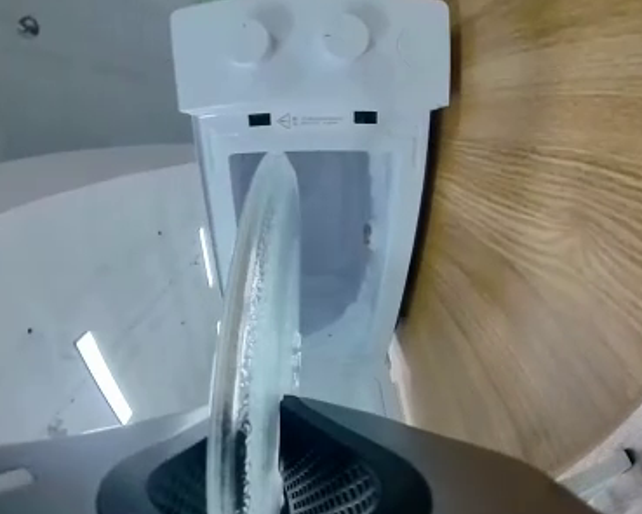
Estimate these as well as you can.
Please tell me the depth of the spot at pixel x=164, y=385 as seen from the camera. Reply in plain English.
Estimated at 11.6 ft.
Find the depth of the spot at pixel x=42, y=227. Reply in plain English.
Roughly 5.6 ft.
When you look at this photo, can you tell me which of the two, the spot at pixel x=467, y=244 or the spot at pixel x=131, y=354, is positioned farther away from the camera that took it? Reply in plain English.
The spot at pixel x=131, y=354 is more distant.
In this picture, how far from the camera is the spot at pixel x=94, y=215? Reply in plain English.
Depth: 7.7 ft.
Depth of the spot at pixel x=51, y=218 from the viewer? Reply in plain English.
Close to 5.9 ft.
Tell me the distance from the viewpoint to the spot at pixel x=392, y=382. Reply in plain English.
1.1 ft from the camera.
